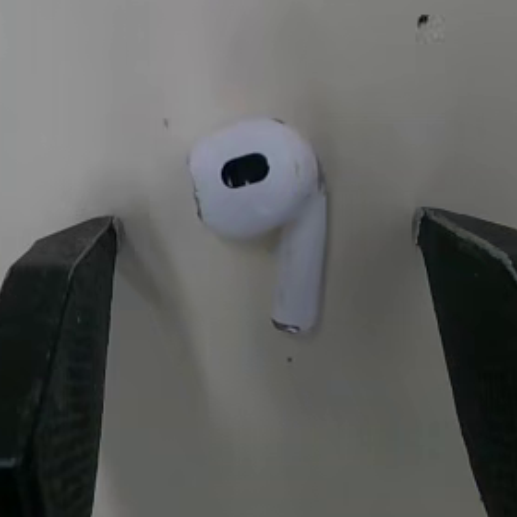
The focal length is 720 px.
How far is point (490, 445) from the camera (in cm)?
7.9
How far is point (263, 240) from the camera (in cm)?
10.3
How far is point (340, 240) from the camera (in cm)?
10.3
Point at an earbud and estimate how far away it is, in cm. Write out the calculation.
Pixel: (255, 170)
Edges: (238, 122), (301, 330)
Apparent size = √((301 - 238)² + (330 - 122)²) = 217 px
Real size ≈ 3.1 cm
Distance = focal length × real size / apparent size = 720 × 3.1 / 217 = 10.3 cm
